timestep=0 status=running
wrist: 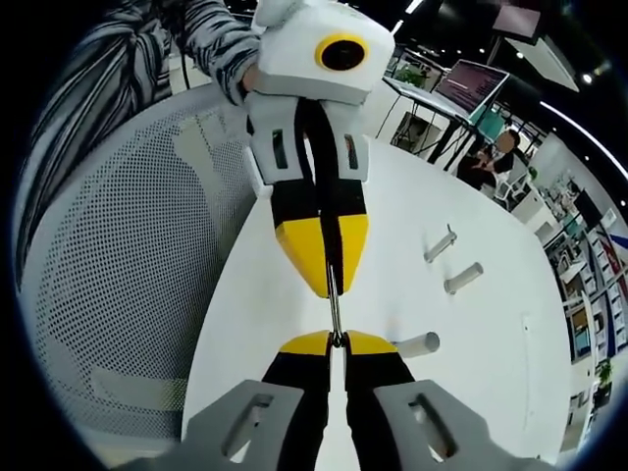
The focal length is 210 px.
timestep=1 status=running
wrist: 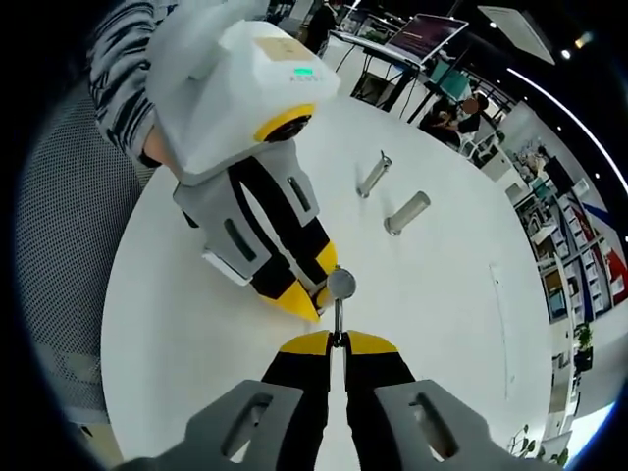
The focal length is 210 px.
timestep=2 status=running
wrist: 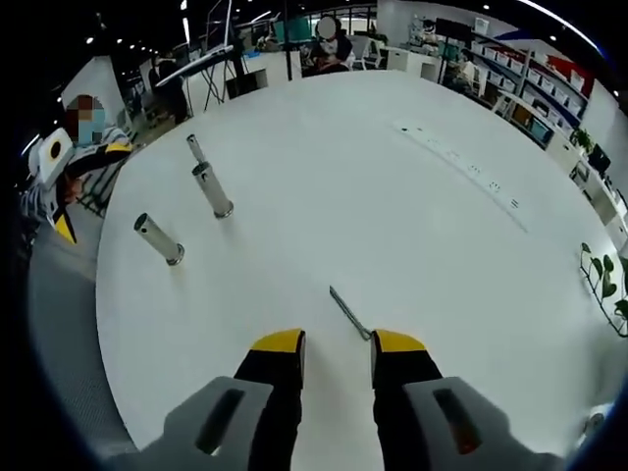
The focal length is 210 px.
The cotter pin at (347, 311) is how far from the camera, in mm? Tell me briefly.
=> Around 154 millimetres.
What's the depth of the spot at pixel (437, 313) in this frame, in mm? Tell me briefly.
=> The spot at pixel (437, 313) sits about 148 millimetres away.
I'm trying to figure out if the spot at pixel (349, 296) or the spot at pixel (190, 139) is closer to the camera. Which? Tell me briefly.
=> The spot at pixel (349, 296).
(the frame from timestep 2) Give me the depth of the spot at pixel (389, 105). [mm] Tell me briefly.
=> Looks like 384 millimetres.
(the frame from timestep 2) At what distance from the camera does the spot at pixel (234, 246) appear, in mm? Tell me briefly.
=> 189 millimetres from the camera.
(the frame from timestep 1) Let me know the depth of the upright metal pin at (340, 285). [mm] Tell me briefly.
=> It's roughly 122 millimetres from the lens.
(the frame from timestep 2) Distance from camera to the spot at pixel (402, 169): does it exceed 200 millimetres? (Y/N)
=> Y
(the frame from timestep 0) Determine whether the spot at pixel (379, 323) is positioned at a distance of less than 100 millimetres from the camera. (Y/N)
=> N
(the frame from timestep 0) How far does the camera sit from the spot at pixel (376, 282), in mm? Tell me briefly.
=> About 245 millimetres from the camera.
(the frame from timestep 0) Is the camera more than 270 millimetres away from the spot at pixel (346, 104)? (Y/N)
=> N
